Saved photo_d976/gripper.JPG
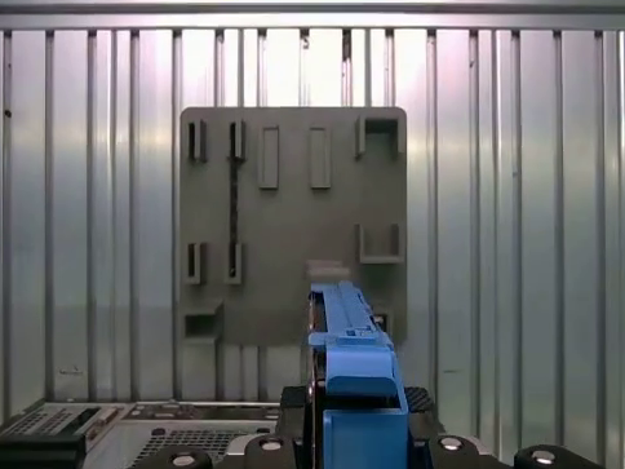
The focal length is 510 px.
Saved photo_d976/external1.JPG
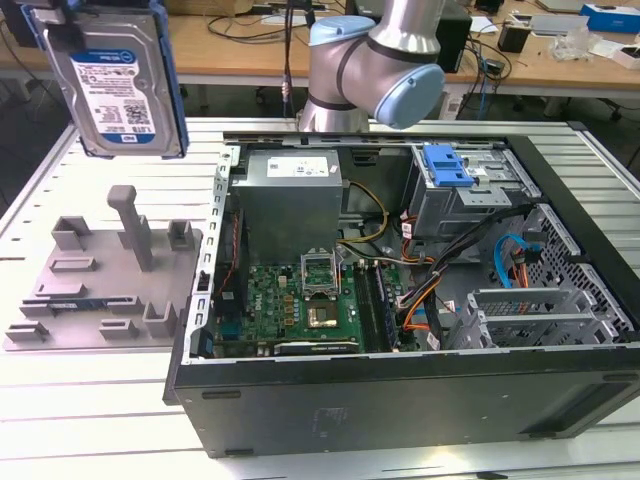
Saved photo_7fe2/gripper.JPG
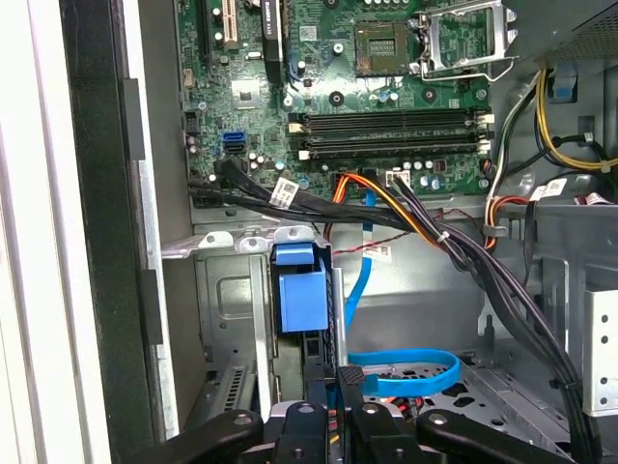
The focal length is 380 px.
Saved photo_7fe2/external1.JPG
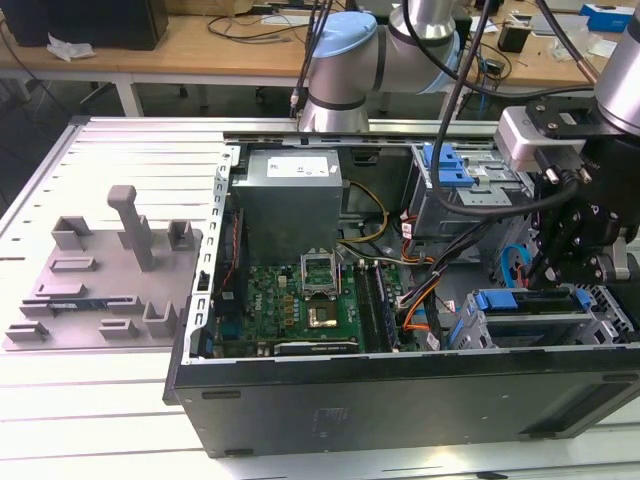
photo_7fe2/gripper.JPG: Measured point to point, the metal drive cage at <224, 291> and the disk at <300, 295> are 17 cm apart.
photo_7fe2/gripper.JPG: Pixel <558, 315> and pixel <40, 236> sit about 29 cm from each other.
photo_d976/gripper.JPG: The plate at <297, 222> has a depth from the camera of 47 cm.
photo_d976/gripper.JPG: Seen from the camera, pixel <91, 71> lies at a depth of 48 cm.
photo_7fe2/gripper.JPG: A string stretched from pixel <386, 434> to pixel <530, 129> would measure 31 cm.
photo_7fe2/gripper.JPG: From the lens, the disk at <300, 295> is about 17 cm away.
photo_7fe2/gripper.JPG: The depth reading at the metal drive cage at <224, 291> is 32 cm.
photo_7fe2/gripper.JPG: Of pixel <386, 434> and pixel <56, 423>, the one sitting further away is pixel <56, 423>.
